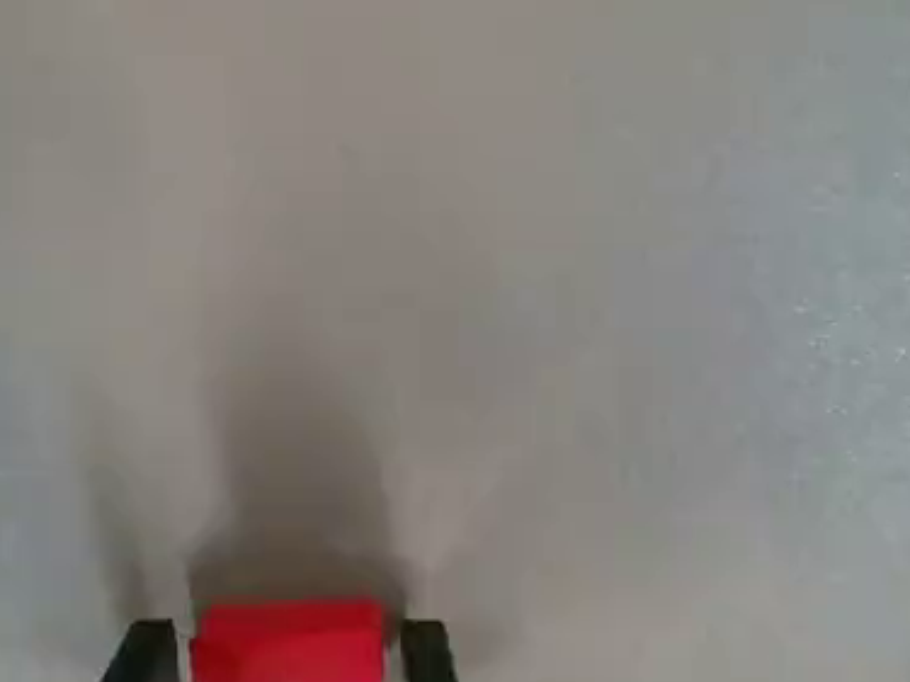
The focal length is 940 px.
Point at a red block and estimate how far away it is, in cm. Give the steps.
Pixel: (253, 649)
Endpoints: (190, 654), (381, 645)
Apparent size = √((381 - 190)² + (654 - 645)²) = 191 px
Physical size ≈ 3.2 cm
Depth = focal length × physical size / apparent size = 940 × 3.2 / 191 = 15.7 cm
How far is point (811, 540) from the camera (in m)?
0.159
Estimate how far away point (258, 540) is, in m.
0.162
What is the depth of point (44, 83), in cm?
15.0
